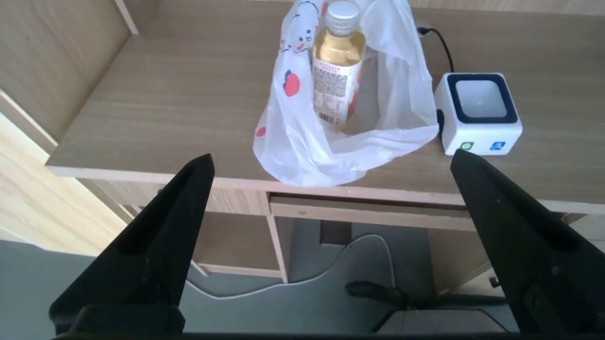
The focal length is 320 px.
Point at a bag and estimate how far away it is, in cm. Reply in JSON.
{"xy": [314, 156], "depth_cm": 34.8}
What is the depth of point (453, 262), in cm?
89.6
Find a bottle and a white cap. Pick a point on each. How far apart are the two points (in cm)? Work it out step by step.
Bottle: at (338, 46), depth ≈ 36.8 cm
White cap: at (338, 26), depth ≈ 35.2 cm
Difference across the image ≈ 1.6 cm
Depth difference = 36.8 − 35.2 = 1.6 cm
Distance = √(difference across the image² + depth difference²) = √(1.6² + 1.6²) = 2.3 cm
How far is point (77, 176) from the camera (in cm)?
46.0
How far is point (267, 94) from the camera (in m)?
0.521
